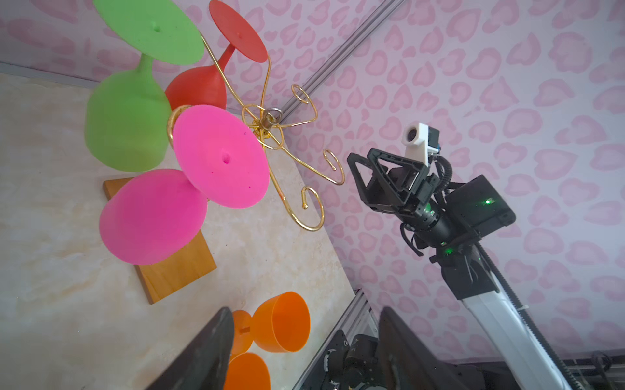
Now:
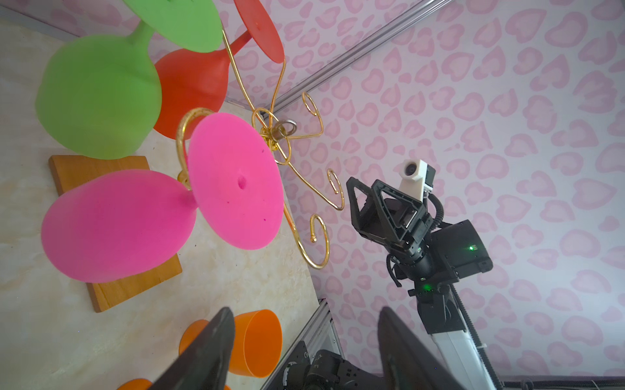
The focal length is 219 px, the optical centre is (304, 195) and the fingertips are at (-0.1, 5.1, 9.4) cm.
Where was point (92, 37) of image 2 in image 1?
[112, 76]
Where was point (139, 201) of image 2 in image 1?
[158, 190]
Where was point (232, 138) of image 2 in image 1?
[215, 125]
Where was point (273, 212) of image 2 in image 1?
[258, 181]
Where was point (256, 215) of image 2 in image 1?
[241, 184]
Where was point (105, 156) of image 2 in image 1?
[138, 169]
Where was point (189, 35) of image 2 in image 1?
[176, 54]
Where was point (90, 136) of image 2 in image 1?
[123, 153]
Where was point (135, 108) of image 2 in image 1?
[150, 123]
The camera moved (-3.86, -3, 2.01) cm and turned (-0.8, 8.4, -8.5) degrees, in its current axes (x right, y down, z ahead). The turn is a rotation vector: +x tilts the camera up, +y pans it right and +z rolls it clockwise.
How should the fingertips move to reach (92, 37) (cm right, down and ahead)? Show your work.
In image 1: (112, 76)
Lens distortion: small
Without the rotation = (112, 76) rotated by (0.8, -8.4, 8.5) degrees = (69, 19)
Shift in x = 69 - 92 = -23 px
Pixels from centre = 69 - 304 = -235 px
Depth = (focal length * move right - pixels from centre * move ahead) / shift = (219 * (-3.86) - (-235) * 2.01) / (-23) = (-845.34 - (-472.35)) / (-23) = -372.99 / (-23) = 16.2 cm
Right of the camera ~ -15.7 cm
Down from the camera ~ -11.0 cm
From the fingertips = (right, down, depth) - fingertips = (-15.7, -11.0, 16.2) - (-0.1, 5.1, 9.4) = (-15.6, -16.1, 6.8) cm
Would closing now pinch that exact spot? no
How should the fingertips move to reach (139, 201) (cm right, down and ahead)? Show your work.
In image 1: (158, 190)
Lens distortion: small
Without the rotation = (158, 190) rotated by (0.8, -8.4, 8.5) degrees = (109, 159)
Shift in y = 159 - 201 = -42 px
Pixels from centre = 159 - 195 = -36 px
Depth = (focal length * move down - pixels from centre * move ahead) / shift = (219 * (-3) - (-36) * 2.01) / (-42) = (-657 - (-72.36)) / (-42) = -584.64 / (-42) = 13.9 cm
Right of the camera = (x - centre x) * depth / focal length = (139 - 304) * 13.9 / 219 = -10.5 cm
Down from the camera = (y - centre y) * depth / focal length = (201 - 195) * 13.9 / 219 = 0.4 cm
From the fingertips = (right, down, depth) - fingertips = (-10.5, 0.4, 13.9) - (-0.1, 5.1, 9.4) = (-10.4, -4.7, 4.5) cm
Would closing now pinch that exact spot? no
